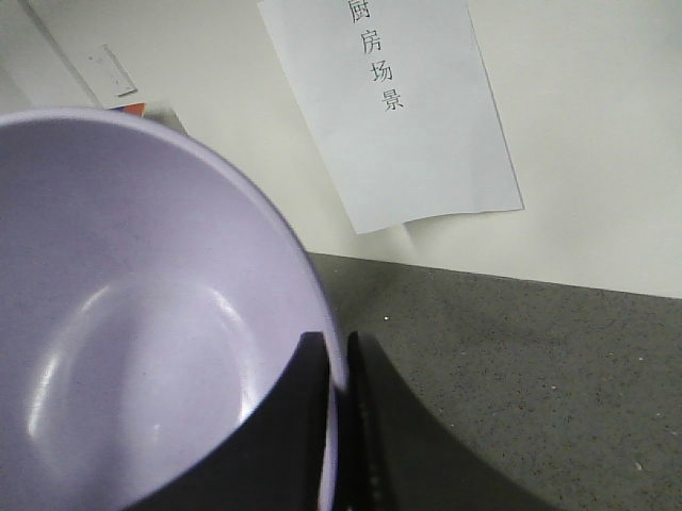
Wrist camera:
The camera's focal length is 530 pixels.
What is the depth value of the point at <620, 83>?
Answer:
around 0.453 m
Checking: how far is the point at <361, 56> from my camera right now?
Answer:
around 0.541 m
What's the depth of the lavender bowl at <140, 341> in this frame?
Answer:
around 0.164 m
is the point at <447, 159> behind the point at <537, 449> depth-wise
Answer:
yes
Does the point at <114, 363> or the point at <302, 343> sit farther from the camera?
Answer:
the point at <114, 363>
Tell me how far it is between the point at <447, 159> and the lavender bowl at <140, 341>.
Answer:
around 0.478 m
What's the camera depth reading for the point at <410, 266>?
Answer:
around 0.786 m
